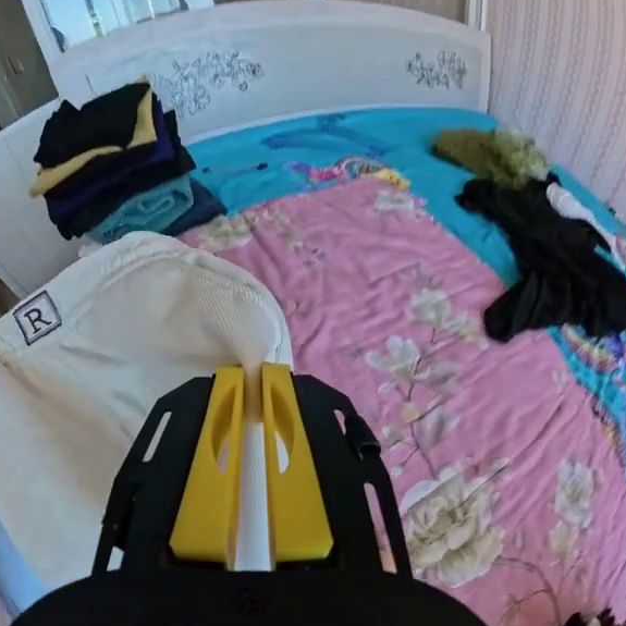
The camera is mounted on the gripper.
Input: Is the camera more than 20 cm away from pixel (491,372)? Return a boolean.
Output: True
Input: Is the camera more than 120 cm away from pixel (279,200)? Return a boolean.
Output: False
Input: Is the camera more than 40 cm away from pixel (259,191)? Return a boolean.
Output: True
